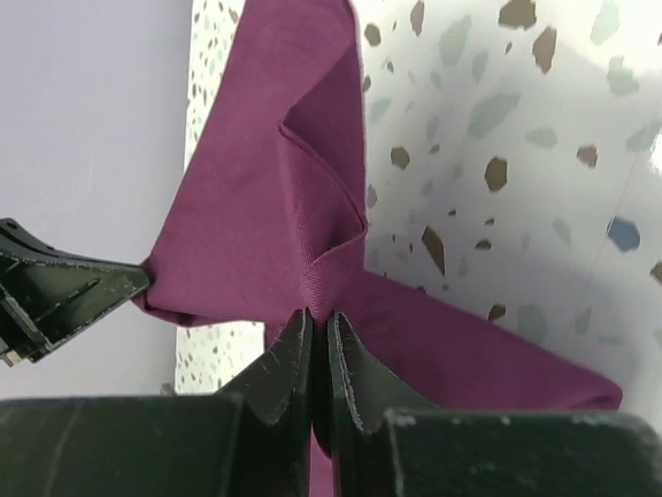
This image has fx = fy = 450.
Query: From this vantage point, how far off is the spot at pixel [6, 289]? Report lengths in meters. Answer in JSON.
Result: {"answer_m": 0.293}
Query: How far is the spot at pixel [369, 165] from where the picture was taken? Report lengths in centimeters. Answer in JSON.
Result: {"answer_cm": 33.3}
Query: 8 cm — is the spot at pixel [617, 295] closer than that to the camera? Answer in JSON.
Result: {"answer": false}
